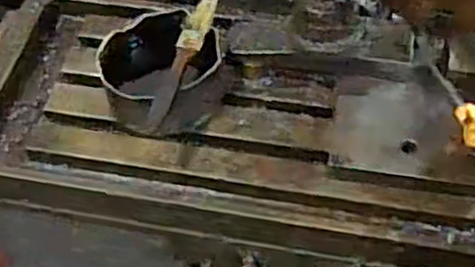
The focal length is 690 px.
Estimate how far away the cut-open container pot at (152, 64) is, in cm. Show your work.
Opposite edges: (98, 75), (226, 75)
Physical size ≈ 11.5 cm
Size in the image = 226 − 98 = 128 px
Depth = focal length × physical size ÷ size in the image = 690 × 11.5 ÷ 128 = 62.0 cm
